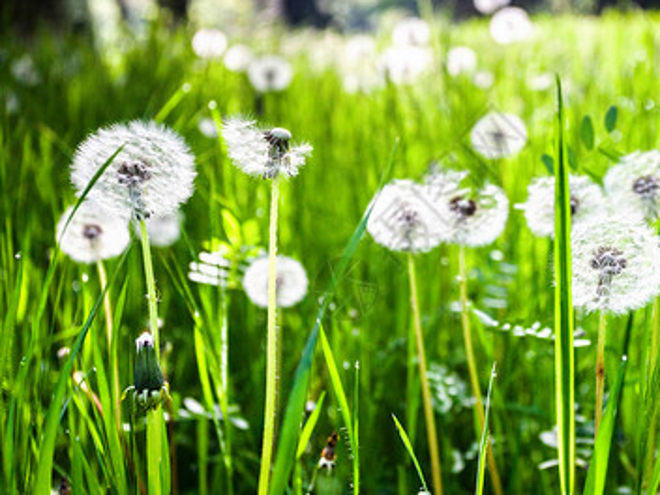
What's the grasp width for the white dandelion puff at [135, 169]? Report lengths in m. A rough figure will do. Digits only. 0.05
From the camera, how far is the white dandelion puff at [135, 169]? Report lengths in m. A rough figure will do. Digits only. 0.45
